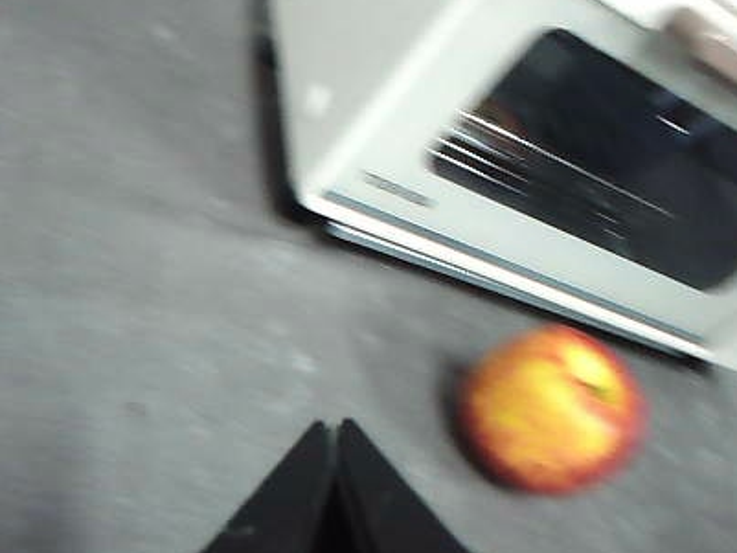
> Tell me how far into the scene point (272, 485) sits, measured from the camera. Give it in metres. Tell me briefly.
In this image, the depth of point (272, 485) is roughly 0.098 meters.
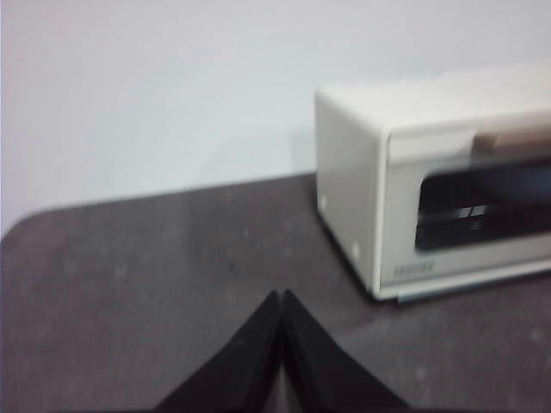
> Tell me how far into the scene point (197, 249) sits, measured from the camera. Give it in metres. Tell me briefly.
In this image, the depth of point (197, 249) is roughly 0.550 meters.
